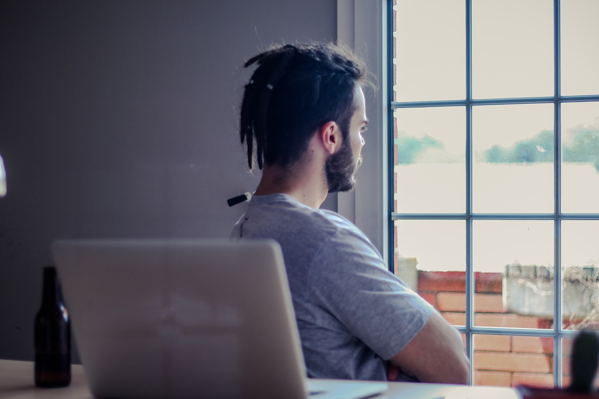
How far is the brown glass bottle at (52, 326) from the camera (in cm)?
148.2
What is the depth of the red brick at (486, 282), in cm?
260.7
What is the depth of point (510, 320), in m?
2.594
